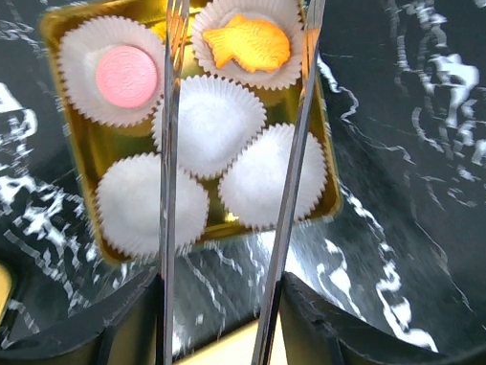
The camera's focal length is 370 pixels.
Within 4 centimeters, is the end effector aimed at the pink cookie at column 125, row 74?
Options: No | Yes
Answer:
No
Find the left/right offset of the orange fish-shaped cookie at column 255, row 43 relative to the tips of the gripper.
Options: 2 centimeters to the right | 2 centimeters to the left
Answer:
2 centimeters to the right
Is the gripper pointing at the white paper cup at column 221, row 115 tightly enough, meaning within 0.9 centimeters?
Options: Yes | No
Answer:
No
How far must the arm move sideways so the gripper is aligned with the yellow tray at column 98, row 146?
Options: 9 centimeters to the right | 9 centimeters to the left
Answer:
9 centimeters to the left
